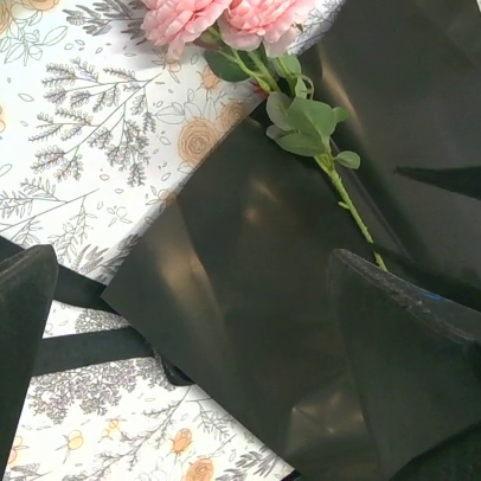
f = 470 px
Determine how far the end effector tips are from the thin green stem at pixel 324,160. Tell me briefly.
The thin green stem at pixel 324,160 is located 29.6 cm from the end effector's fingertips.
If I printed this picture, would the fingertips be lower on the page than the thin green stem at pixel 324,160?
Yes.
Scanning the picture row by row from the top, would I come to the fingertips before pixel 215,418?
Yes.
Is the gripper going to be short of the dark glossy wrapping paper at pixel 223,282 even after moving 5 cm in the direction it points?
yes
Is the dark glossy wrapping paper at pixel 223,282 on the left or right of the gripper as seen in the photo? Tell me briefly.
Measured against the claw, the dark glossy wrapping paper at pixel 223,282 lies right.
